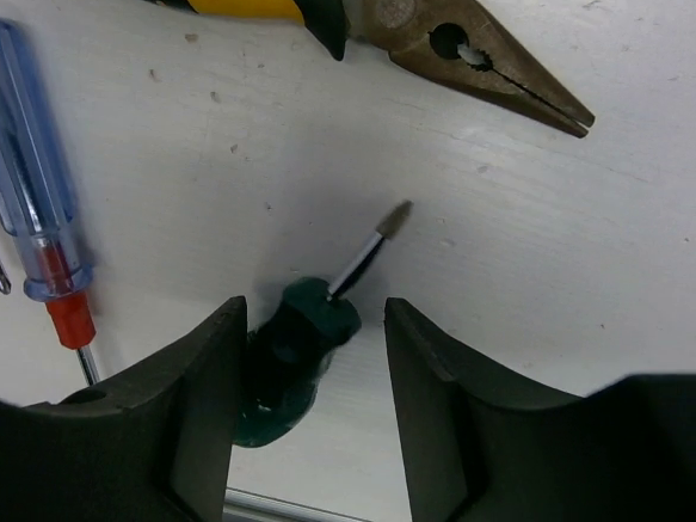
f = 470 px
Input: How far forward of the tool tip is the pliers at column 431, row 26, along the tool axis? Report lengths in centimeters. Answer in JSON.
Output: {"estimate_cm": 2.7}
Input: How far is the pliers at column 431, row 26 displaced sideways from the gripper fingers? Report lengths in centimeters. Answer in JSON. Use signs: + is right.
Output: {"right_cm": 2.8}
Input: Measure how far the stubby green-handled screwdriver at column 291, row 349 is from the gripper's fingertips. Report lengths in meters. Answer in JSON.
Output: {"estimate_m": 0.021}
